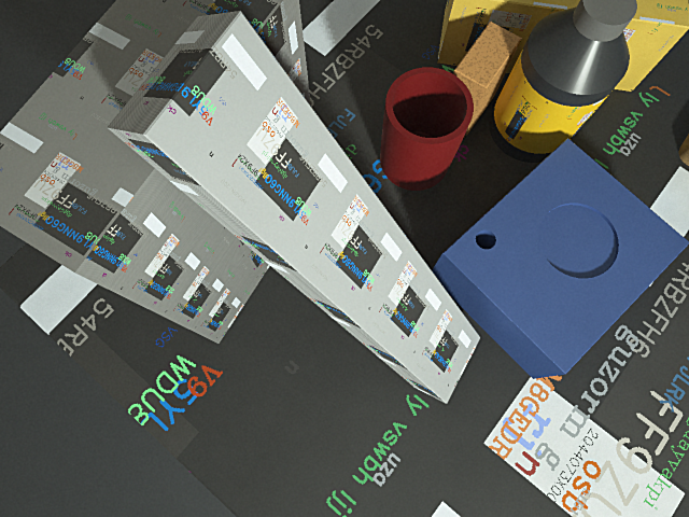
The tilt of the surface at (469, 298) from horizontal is 90 degrees.
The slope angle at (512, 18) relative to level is 90 degrees.
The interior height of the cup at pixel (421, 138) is 2.8 inches.
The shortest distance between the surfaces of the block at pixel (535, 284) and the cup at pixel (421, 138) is 1.8 inches.
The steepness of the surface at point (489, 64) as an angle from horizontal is 0 degrees.
